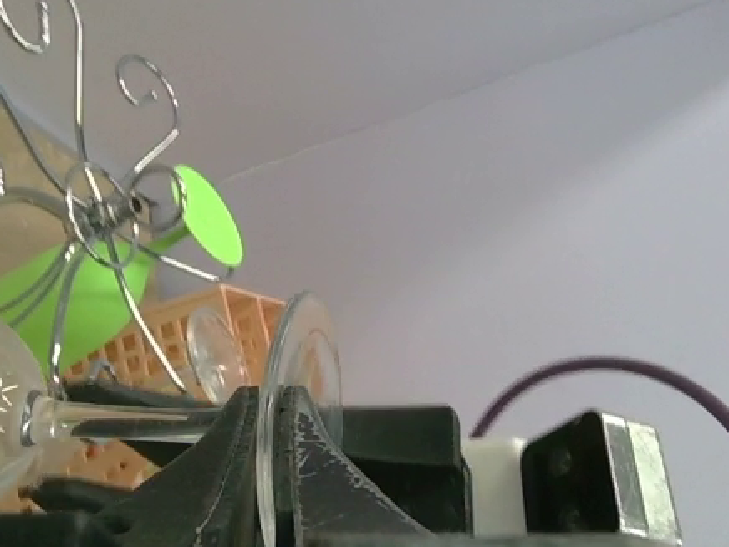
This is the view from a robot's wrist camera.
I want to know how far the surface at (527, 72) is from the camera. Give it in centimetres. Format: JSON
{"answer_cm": 100.2}
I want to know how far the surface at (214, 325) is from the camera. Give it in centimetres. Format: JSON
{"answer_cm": 37.9}
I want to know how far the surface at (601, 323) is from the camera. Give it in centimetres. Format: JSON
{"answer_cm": 87.6}
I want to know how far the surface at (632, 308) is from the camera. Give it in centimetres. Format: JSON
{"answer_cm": 87.2}
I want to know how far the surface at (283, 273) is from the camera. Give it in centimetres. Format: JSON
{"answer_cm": 101.5}
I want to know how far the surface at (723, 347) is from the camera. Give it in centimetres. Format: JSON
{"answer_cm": 83.1}
